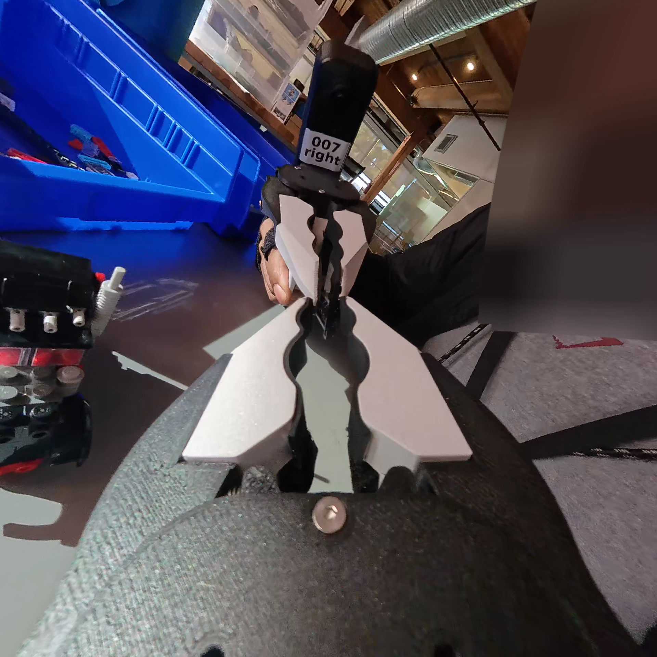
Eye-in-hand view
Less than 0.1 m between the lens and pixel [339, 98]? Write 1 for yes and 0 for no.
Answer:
0
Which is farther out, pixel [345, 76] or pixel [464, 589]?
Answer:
Pixel [345, 76].
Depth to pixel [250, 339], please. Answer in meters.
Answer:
0.102 m.
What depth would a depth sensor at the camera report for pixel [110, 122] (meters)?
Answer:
0.285 m.
